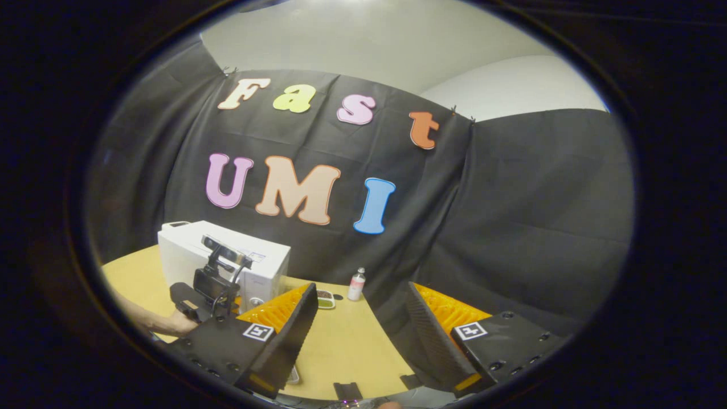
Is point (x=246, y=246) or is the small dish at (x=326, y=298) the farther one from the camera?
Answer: Farther: the small dish at (x=326, y=298)
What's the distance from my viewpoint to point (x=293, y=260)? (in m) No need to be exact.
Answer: The camera is 0.84 meters from point (x=293, y=260).
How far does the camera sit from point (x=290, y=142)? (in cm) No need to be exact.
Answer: Roughly 81 centimeters from the viewpoint.
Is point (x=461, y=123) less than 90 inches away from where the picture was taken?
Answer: Yes.
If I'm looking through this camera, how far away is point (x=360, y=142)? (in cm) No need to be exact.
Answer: Point (x=360, y=142) sits about 89 centimeters away.
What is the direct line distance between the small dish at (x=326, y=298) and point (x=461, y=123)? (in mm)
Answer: Roughly 1359 millimeters.
